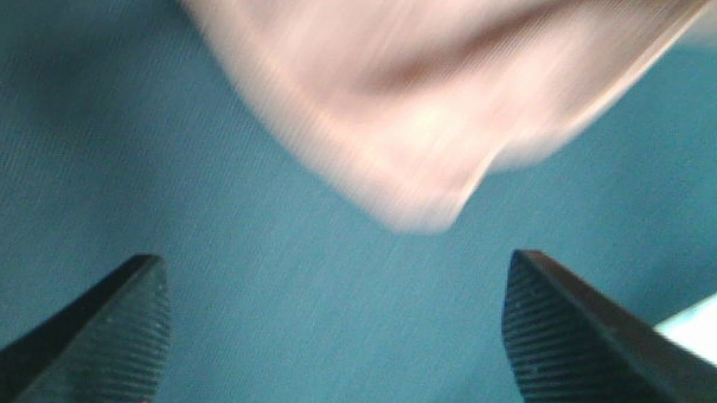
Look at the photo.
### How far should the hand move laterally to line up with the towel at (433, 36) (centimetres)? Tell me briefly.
Close to 4.8 centimeters to the right.

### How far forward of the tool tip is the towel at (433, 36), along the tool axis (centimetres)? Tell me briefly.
Approximately 17.0 centimeters.

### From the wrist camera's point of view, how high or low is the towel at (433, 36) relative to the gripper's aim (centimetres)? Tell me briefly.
2.1 centimeters up in the tool frame.

